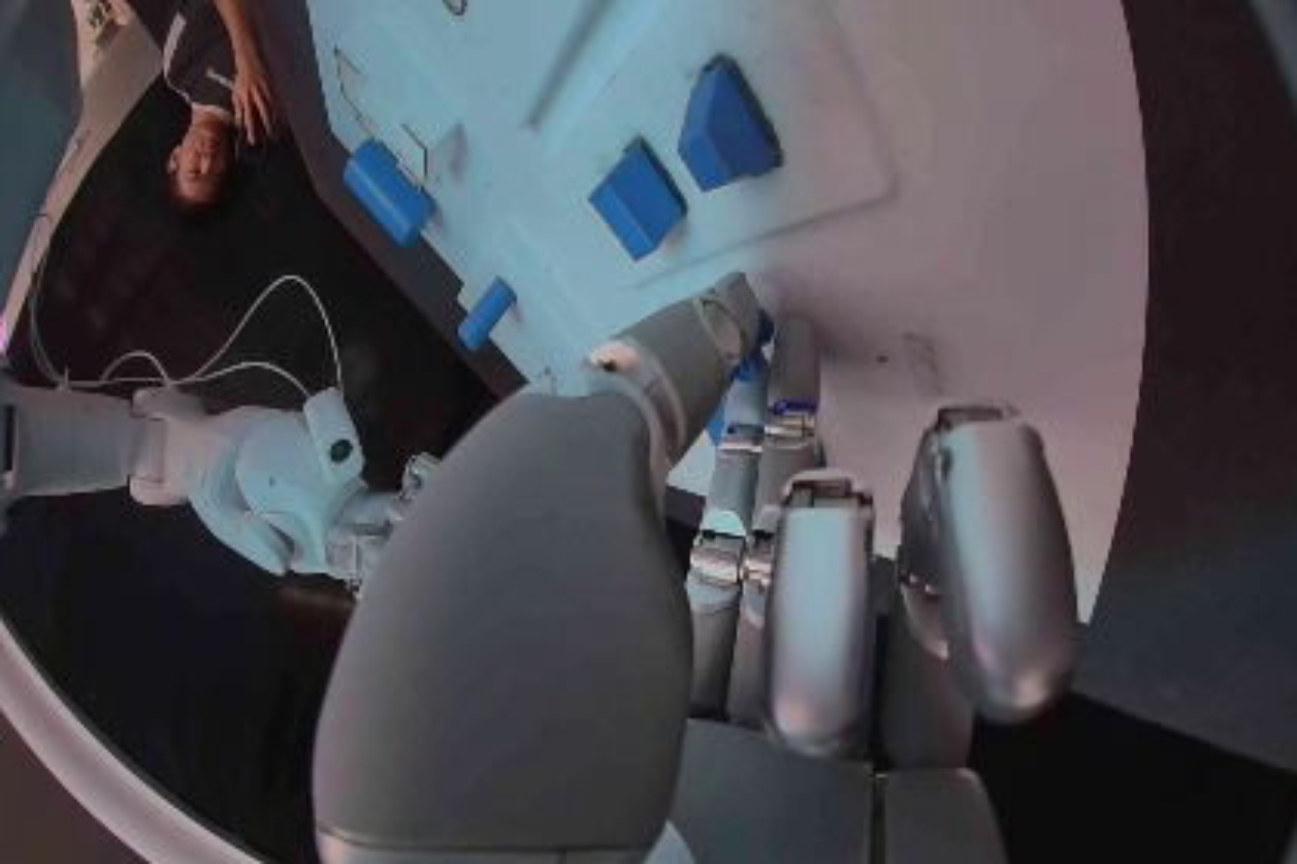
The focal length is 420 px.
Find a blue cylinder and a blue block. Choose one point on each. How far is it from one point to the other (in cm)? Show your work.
Blue cylinder: pixel (499, 298), depth ≈ 22.5 cm
Blue block: pixel (639, 199), depth ≈ 10.4 cm
Gap across the image ≈ 8.5 cm
Depth gap = 22.5 - 10.4 = 12.1 cm
Distance = √(gap across the image² + depth gap²) = √(8.5² + 12.1²) = 14.8 cm
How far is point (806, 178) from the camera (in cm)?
8.3
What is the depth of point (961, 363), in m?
0.097
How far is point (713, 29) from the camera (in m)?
0.069
